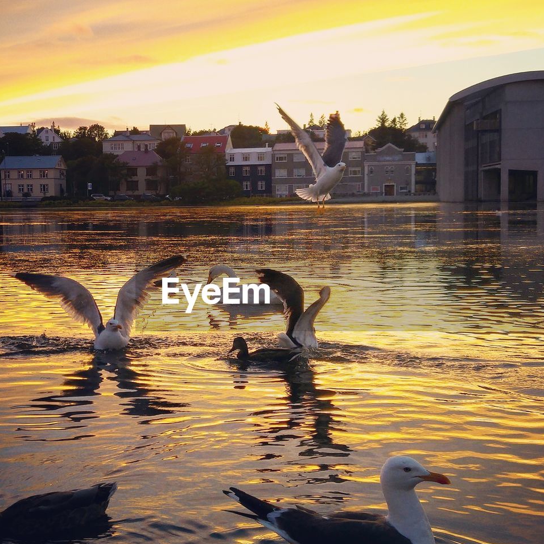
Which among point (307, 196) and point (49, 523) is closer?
point (49, 523)

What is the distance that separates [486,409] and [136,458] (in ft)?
12.5

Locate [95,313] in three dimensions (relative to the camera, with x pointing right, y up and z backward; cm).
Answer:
(-275, -65, -1369)

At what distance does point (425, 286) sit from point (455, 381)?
10076 millimetres

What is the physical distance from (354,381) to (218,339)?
3768 millimetres

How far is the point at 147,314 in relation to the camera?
1740 centimetres

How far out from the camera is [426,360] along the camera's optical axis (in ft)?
39.4

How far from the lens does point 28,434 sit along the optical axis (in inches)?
339

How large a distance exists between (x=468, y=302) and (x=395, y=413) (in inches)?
353

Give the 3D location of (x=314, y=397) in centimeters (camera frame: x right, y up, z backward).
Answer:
(49, -144, -1014)

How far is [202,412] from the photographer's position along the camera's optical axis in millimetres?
9459

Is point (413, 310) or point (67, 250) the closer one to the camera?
point (413, 310)

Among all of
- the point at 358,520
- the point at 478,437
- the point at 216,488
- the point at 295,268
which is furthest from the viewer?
the point at 295,268

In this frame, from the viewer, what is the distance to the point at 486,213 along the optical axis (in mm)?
65690

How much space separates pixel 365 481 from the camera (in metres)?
7.10

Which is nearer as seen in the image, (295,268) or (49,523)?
(49,523)

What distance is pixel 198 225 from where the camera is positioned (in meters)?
56.2

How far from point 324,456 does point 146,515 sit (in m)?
2.00

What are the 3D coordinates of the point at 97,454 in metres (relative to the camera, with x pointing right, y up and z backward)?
(-1.57, -1.64, -7.86)

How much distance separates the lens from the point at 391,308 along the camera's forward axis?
17.1 metres

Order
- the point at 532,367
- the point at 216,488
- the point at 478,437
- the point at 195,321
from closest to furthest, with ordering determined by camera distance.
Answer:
the point at 216,488 < the point at 478,437 < the point at 532,367 < the point at 195,321

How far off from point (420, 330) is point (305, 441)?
648 centimetres

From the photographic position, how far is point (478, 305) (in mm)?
17200
